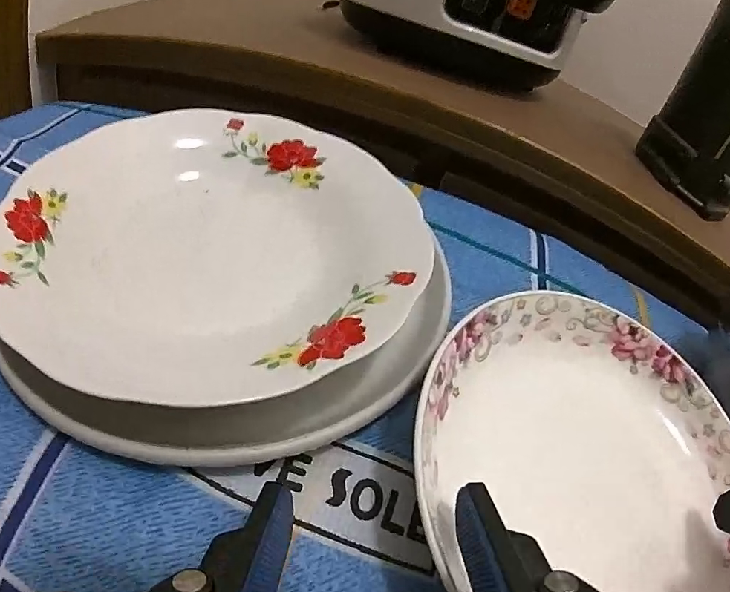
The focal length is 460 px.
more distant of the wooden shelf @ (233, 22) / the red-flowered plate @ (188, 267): the wooden shelf
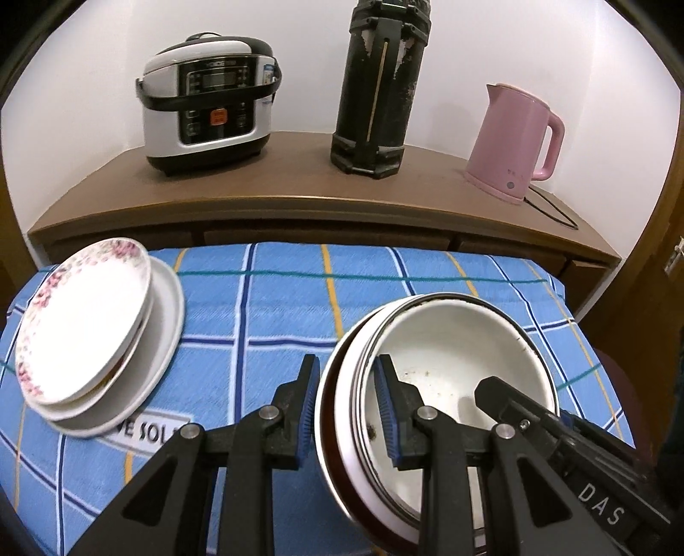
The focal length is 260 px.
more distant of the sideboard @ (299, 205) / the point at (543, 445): the sideboard @ (299, 205)
